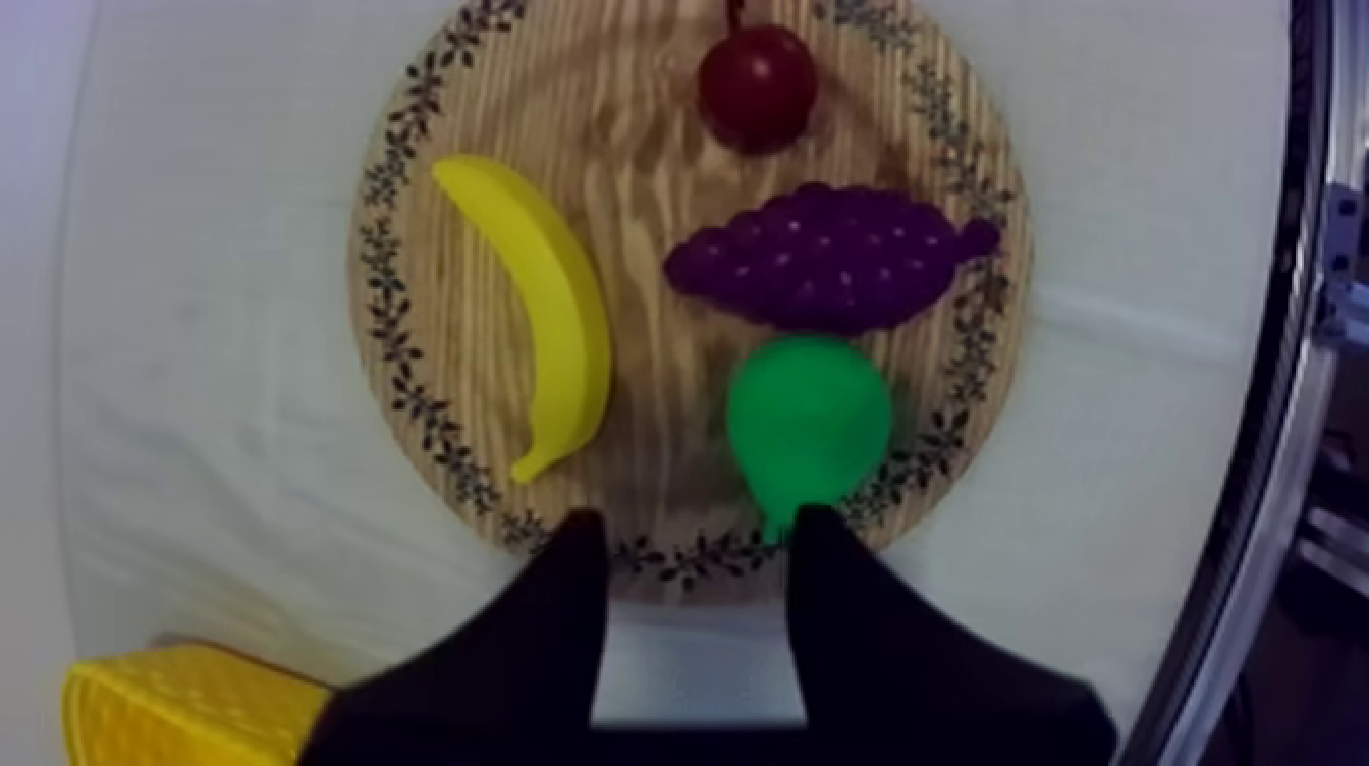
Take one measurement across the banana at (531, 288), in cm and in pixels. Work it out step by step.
Actual span ≈ 13.9 cm
Endpoints: (498, 163), (574, 450)
Apparent span = √((574 - 498)² + (450 - 163)²) = 297 px
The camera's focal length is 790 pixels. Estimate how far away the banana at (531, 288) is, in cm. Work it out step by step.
Distance = focal length × actual span / apparent span = 790 × 13.9 / 297 = 37.0 cm
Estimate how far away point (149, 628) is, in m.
0.469
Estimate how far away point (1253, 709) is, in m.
0.350
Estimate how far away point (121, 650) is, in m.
0.481
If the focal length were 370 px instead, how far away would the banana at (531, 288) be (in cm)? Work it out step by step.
Distance = focal length × actual span / apparent span = 370 × 13.9 / 297 = 17.3 cm
